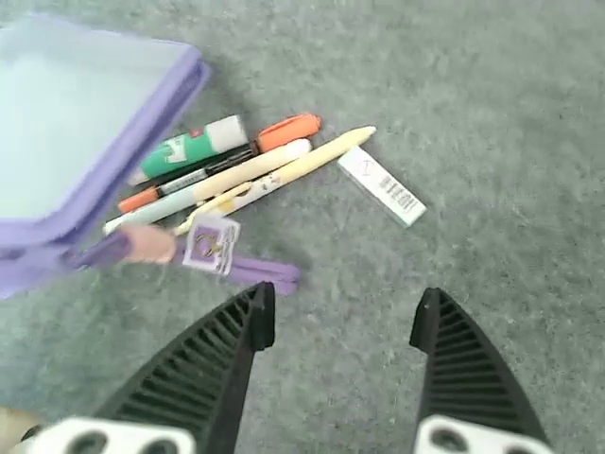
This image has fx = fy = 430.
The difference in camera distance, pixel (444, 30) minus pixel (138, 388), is 0.194 m.
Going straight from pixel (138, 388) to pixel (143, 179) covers 0.209 m.
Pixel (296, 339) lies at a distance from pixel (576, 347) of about 0.160 m.
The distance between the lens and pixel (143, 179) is 0.271 m.
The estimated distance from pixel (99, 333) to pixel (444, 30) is 0.295 m.
